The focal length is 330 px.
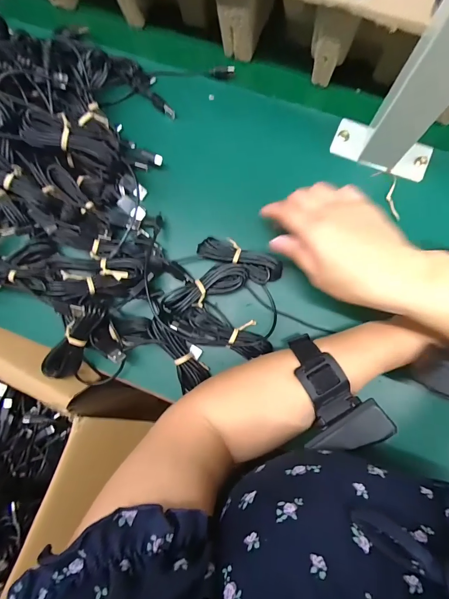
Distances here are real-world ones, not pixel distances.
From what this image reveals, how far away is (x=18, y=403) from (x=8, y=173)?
261 millimetres

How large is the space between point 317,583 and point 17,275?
33.3 centimetres

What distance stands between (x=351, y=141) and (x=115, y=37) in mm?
299

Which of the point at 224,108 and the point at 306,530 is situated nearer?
the point at 306,530

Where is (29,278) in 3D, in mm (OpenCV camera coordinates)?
(-196, -21, 328)

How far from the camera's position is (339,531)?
173mm

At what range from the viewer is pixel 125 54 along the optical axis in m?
0.375

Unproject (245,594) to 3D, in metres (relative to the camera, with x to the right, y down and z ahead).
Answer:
(0.010, 0.138, 0.154)

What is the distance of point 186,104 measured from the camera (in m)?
0.372

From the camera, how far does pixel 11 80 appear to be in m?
0.304

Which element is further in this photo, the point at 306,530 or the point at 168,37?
the point at 168,37

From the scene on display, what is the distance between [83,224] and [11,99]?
0.123 meters

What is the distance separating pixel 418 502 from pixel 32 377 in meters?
0.330

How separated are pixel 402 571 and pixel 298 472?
0.065 metres

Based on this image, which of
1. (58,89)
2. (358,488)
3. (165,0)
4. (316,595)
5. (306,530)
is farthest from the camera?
(165,0)

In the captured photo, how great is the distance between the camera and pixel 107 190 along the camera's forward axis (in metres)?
0.353

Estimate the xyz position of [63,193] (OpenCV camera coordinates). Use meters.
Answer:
(-0.167, -0.110, 0.338)

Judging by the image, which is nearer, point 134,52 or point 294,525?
point 294,525

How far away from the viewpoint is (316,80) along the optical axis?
36.3 cm

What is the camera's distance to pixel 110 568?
0.524 ft

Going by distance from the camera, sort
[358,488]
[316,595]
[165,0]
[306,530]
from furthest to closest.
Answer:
1. [165,0]
2. [358,488]
3. [306,530]
4. [316,595]

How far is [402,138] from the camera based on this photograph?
29.8 centimetres

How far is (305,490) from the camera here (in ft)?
0.632
